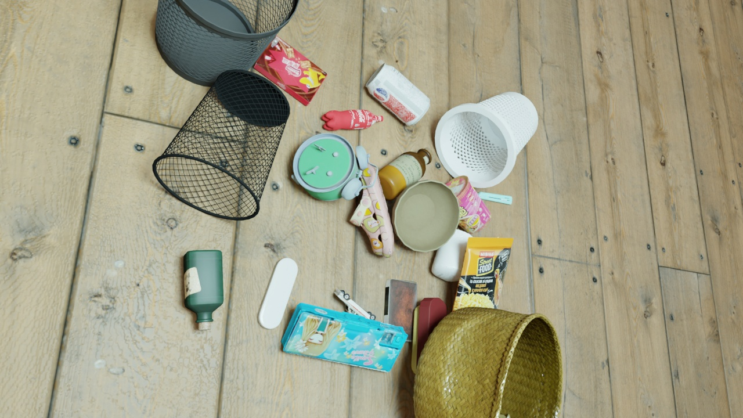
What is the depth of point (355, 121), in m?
1.118
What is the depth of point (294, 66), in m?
1.094
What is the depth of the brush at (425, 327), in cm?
108.8
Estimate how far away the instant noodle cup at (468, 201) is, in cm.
120.2
